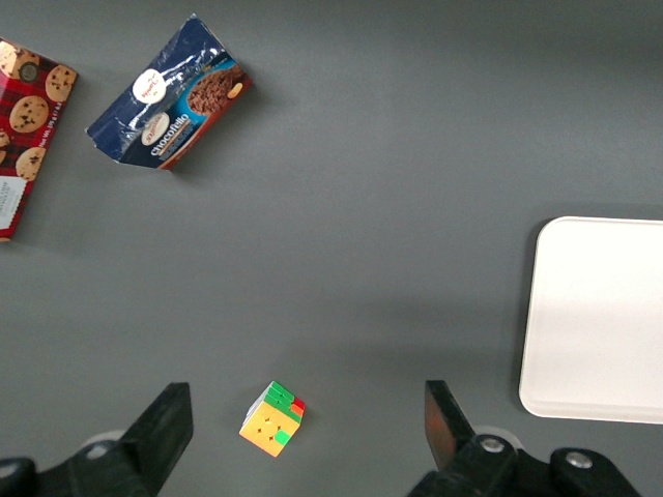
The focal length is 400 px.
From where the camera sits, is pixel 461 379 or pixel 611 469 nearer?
pixel 611 469

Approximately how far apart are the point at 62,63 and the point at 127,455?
1.816 ft

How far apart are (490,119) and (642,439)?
469 mm

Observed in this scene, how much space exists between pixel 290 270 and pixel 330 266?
0.052 metres

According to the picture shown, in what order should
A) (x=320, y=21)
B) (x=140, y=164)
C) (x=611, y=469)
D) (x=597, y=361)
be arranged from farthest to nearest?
(x=597, y=361), (x=320, y=21), (x=140, y=164), (x=611, y=469)

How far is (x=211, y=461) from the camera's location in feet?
1.830

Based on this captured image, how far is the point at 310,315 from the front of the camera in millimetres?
525

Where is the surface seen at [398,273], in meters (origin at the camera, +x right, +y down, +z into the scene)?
(0.082, 0.025, 0.514)

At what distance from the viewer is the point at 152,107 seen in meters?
0.382

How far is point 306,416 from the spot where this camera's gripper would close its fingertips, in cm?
41.7

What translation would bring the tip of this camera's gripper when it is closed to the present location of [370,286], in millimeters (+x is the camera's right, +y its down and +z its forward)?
(58, -11, 354)

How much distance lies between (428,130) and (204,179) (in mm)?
283

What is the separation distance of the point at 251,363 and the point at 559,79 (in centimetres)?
52.2

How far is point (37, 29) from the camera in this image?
48.6 cm

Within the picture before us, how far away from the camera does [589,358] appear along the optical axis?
1.700 ft

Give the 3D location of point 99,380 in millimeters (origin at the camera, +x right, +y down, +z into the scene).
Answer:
(-322, 174, 547)

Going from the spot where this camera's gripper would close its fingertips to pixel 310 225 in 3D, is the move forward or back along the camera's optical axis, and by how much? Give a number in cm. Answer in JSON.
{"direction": "forward", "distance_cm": 34.5}

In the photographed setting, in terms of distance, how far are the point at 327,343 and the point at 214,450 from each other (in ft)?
0.733

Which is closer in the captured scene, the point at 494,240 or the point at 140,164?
the point at 140,164

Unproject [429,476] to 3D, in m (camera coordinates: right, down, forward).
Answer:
(0.020, 0.048, 0.086)

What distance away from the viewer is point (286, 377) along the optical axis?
53.7cm

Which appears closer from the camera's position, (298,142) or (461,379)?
(298,142)

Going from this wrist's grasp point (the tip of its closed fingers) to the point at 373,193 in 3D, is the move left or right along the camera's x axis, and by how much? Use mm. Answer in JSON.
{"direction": "right", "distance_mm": 61}

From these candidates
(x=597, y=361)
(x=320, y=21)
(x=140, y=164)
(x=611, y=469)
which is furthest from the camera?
(x=597, y=361)

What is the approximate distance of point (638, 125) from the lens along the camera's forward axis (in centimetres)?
47.7

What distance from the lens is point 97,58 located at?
0.489 m

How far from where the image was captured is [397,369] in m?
0.532
